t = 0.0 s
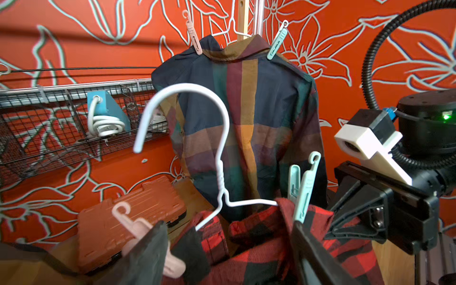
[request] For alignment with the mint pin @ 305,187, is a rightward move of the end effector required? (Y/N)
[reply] Y
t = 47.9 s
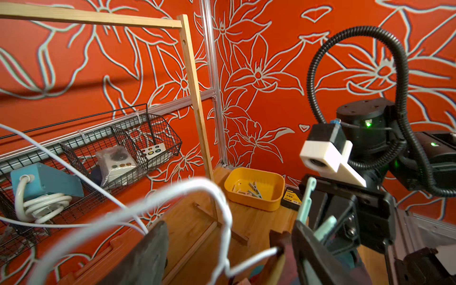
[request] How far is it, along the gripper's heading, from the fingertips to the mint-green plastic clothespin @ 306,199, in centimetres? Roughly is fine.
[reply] 7 centimetres
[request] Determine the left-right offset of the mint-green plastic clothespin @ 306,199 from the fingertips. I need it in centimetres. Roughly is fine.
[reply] right: 9 centimetres
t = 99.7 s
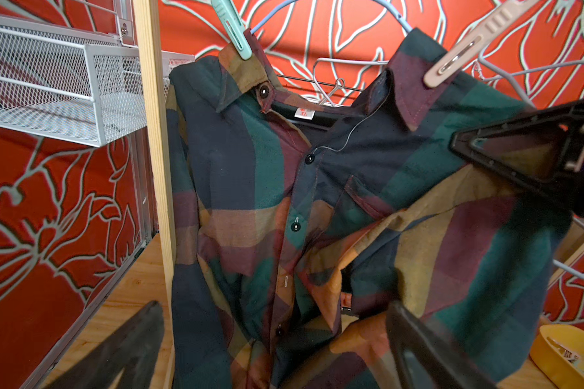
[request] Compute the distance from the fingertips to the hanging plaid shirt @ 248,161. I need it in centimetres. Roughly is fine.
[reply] 20 centimetres
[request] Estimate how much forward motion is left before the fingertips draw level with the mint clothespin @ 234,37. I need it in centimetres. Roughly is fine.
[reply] 17 centimetres
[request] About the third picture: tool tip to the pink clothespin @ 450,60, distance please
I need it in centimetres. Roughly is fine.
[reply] 20 centimetres
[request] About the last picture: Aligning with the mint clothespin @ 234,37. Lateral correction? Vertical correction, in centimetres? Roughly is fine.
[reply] left: 4 centimetres, up: 11 centimetres
